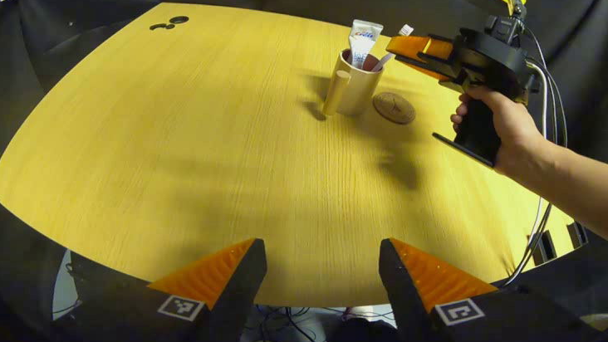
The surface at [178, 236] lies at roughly 10.9 inches from the camera.
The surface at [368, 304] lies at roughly 10.8 inches from the camera.
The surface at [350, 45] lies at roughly 14.1 inches from the camera.
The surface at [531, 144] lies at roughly 7.4 inches from the camera.
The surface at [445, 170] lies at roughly 16.4 inches from the camera.
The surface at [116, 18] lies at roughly 21.7 inches from the camera.
